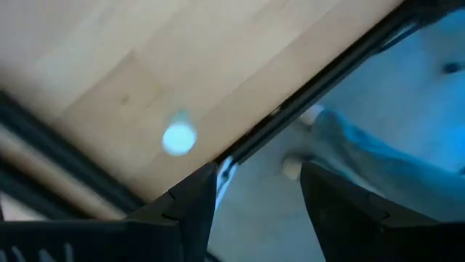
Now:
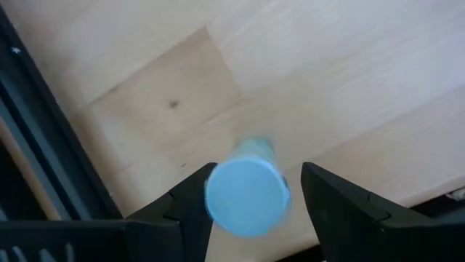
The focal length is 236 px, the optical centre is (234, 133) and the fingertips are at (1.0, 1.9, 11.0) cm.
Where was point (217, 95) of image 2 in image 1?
[149, 90]
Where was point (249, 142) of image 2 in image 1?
[175, 114]
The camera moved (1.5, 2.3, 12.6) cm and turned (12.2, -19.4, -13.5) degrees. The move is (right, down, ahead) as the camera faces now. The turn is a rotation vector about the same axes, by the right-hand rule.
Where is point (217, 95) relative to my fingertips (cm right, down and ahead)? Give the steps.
In image 1: (149, 90)
Lens distortion: small
Without the rotation = (149, 90) rotated by (-12.2, 19.4, 13.5) degrees = (238, 133)
Parallax in y = 133 - 95 = 38 px
Pixels from centre = 133 - 133 = 0 px
Depth = (focal length * move down - pixels from centre * move ahead) / parallax = (236 * 2.3 - 0 * 12.6) / 38 = (542.8 - 0) / 38 = 542.8 / 38 = 14.3 cm
Right of the camera = (x - centre x) * depth / focal length = (217 - 234) * 14.3 / 236 = -1.0 cm
Down from the camera = (y - centre y) * depth / focal length = (95 - 133) * 14.3 / 236 = -2.3 cm
From the fingertips = (right, down, depth) - fingertips = (-1.0, -2.3, 14.3) - (1.0, 1.9, 11.0) = (-2.0, -4.2, 3.3) cm
Is that point where the fingertips would close? no
